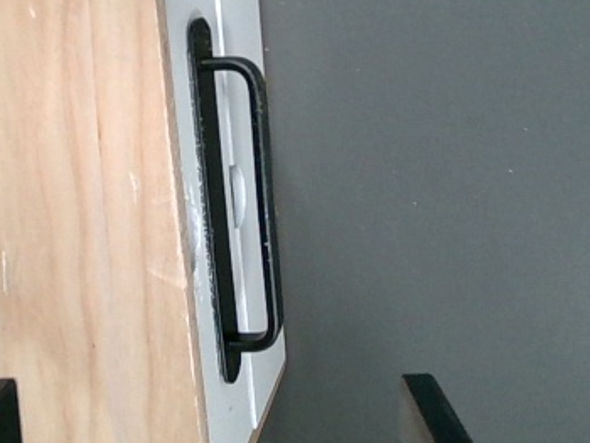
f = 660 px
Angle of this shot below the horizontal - 70°
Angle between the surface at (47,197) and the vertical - 89°
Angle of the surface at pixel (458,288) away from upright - 90°
